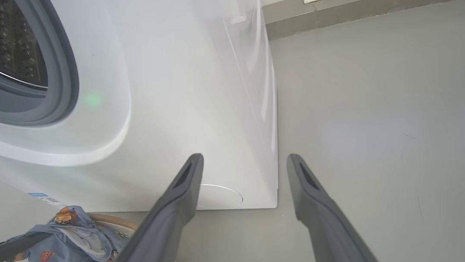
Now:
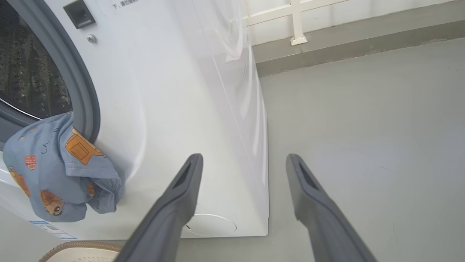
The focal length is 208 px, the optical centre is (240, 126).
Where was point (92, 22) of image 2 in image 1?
out of view
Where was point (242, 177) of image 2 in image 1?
[250, 143]
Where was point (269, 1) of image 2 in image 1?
out of view
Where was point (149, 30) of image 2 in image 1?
out of view
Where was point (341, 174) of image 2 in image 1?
[359, 143]
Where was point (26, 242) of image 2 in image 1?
[33, 214]
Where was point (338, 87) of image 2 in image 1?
[357, 49]
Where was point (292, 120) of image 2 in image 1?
[304, 86]
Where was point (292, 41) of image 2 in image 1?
out of view
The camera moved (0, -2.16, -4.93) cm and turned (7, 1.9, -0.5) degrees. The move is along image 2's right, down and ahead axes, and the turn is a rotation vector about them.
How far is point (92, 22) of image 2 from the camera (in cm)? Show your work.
Same point in image 1: out of view, so can't triangulate
Estimated depth ~ 18.7 cm
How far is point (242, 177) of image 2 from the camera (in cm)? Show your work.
Same point in image 1: (250, 143)
Lens distortion: small
Without the rotation = (250, 143) rotated by (-7, -1.9, 0.5) degrees = (243, 169)
Disparity in y = 169 - 177 = -8 px, too small to triangulate
Estimated depth ~ 29.2 cm
